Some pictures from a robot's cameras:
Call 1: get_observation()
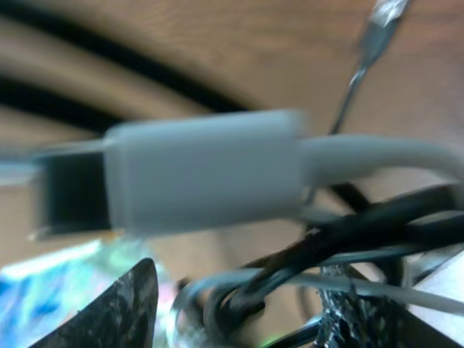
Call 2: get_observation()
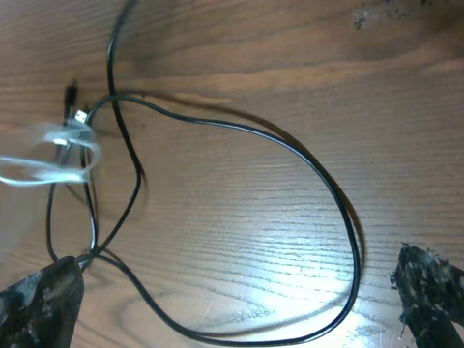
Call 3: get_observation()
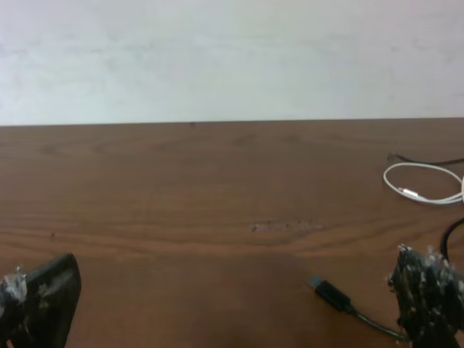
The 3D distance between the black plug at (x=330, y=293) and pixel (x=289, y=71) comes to 41.2 centimeters.
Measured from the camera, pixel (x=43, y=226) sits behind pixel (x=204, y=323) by 10.6 centimeters.
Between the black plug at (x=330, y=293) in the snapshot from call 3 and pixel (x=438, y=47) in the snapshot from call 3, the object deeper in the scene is pixel (x=438, y=47) in the snapshot from call 3.
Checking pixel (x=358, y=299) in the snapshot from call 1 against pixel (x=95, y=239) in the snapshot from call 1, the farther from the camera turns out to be pixel (x=95, y=239) in the snapshot from call 1.
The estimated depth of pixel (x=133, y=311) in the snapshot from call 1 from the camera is 7.8 centimeters.
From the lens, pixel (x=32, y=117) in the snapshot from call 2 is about 38.4 centimeters away.
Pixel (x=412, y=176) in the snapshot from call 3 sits 44.1 centimeters from the camera.
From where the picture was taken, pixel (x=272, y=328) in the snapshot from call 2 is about 27.3 centimeters away.
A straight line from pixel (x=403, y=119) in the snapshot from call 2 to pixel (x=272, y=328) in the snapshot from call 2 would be 19.9 centimeters long.
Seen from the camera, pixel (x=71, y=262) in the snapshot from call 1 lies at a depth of 83.7 centimeters.
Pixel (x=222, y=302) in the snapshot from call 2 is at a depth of 29.2 centimeters.
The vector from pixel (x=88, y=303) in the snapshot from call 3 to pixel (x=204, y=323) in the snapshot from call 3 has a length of 10.8 centimeters.
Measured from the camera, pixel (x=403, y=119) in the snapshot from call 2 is 21.2 centimeters away.
